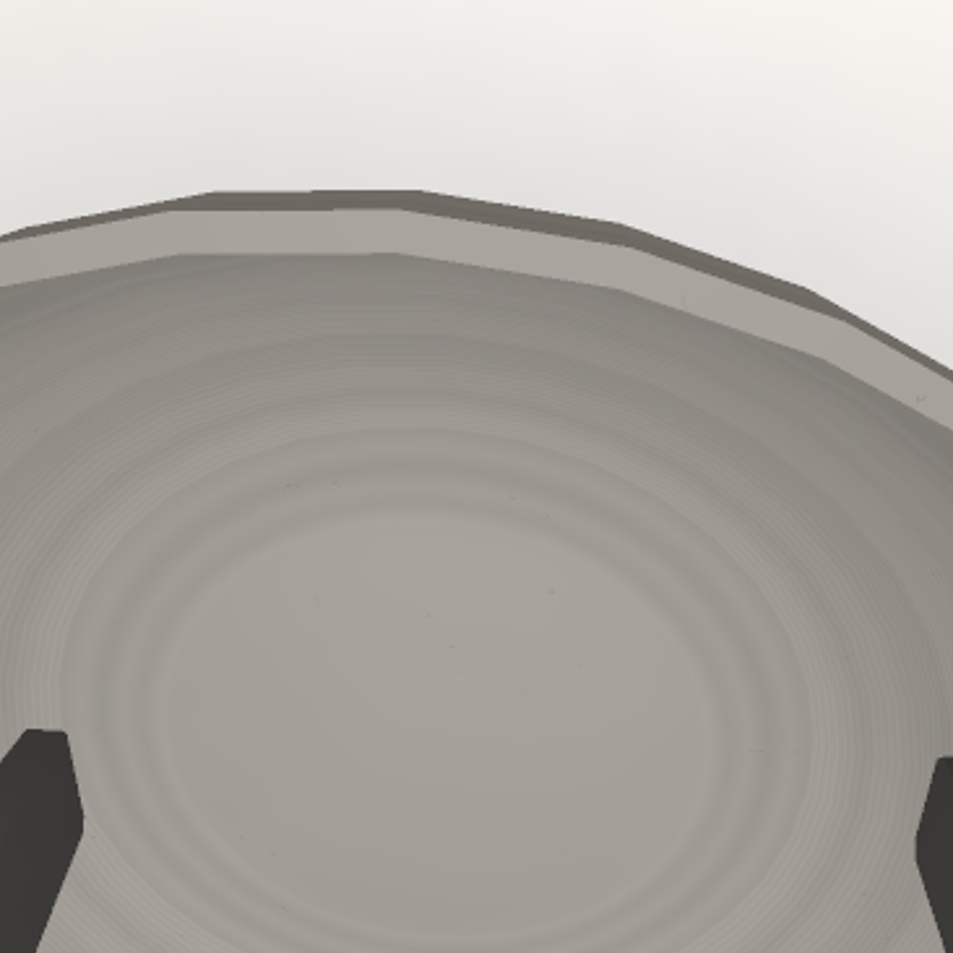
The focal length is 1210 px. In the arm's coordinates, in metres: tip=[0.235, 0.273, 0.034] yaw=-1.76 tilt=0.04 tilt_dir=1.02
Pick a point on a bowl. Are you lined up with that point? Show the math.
Bowl: pixel (446, 665)
Spot straight below the gripper: (510, 678)
Offset right in the image ≈ -0.008 m
Offset up in the image ≈ 0.001 m
Image right, in the arm's axes = (cos(yaw), sin(yaw)) = (cos(-1.76), sin(-1.76)) = (-0.188, -0.982)
Image up, in the arm's axes = (-sin(yaw), cos(yaw)) = (0.982, -0.188)
Move = offset right × image right + offset up × image up = -0.008 × (-0.188, -0.982) + 0.001 × (0.982, -0.188) = (0.002, 0.008) m
Goal = tip + move = (0.235, 0.273) + (0.002, 0.008) = (0.237, 0.281) m
Length of the move = √(0.002² + 0.008²) = 0.008 m
Lined up (within 0.02 m)? 0.008 < 0.02, so yes
